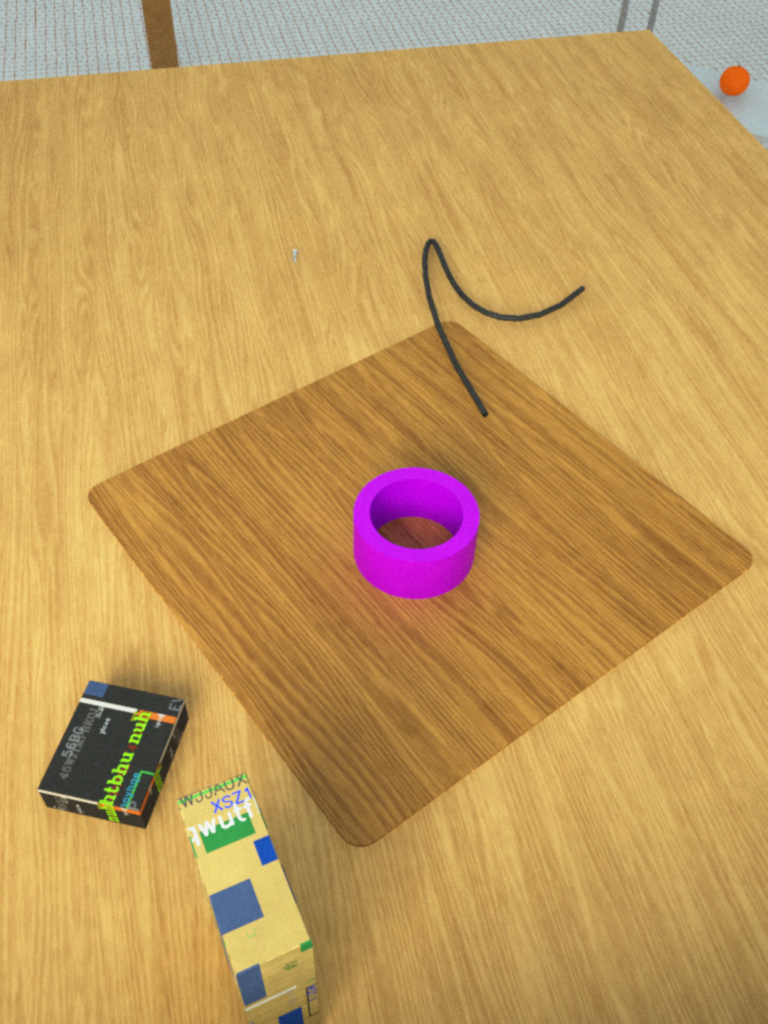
Tell me the distance between the camera and the box at 115,754. Answer in centimeters. Answer: 66.5 centimeters
Tell me which of the spot at 537,223 and the spot at 447,810 sits nearer to the lens. Answer: the spot at 447,810
Tell me which of the spot at 254,820 and the spot at 74,792 is more distant from the lens. Answer: the spot at 74,792
What's the camera's distance to the spot at 682,374, in centimeters? Answer: 98.9 centimeters
What's the z-distance of the spot at 156,695 from the camera, in centimeters? Answer: 69.6 centimeters
